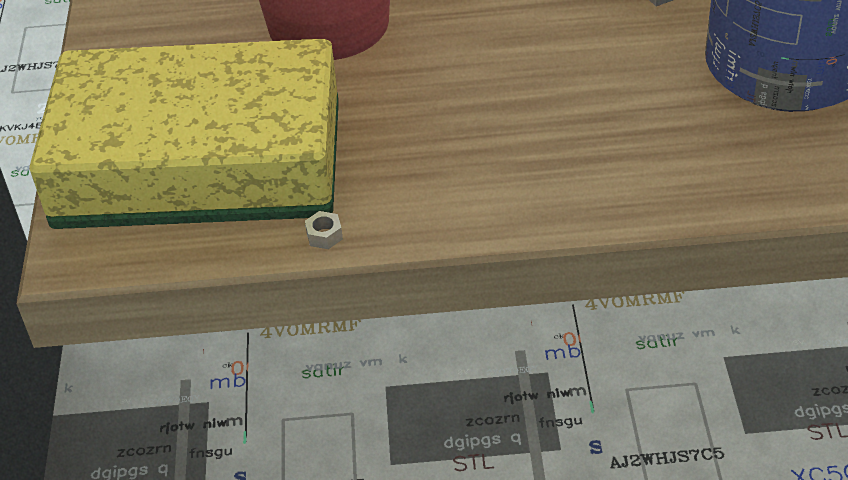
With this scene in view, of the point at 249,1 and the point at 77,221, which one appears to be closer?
the point at 77,221

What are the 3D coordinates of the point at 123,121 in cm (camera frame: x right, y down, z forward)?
(-11.6, -4.6, 53.9)

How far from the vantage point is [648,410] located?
1.523 m

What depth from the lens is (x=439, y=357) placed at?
5.215 ft

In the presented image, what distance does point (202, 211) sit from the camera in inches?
21.32

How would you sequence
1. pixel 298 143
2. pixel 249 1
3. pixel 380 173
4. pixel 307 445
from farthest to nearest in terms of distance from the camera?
1. pixel 307 445
2. pixel 249 1
3. pixel 380 173
4. pixel 298 143

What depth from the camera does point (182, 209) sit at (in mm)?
539

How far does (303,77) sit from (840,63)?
8.32 inches

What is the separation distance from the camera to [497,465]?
148.3cm

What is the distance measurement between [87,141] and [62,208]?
0.028 m

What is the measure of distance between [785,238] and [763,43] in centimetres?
7.9

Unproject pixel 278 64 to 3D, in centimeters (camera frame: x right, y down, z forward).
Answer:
(-5.8, -7.0, 55.9)

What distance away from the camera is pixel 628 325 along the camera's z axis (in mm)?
1608

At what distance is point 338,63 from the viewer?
0.610 metres

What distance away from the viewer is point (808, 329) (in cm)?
159.1

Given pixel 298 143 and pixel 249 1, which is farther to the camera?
pixel 249 1

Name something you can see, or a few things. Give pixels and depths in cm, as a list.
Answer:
- sponge (189, 134): 53.2 cm
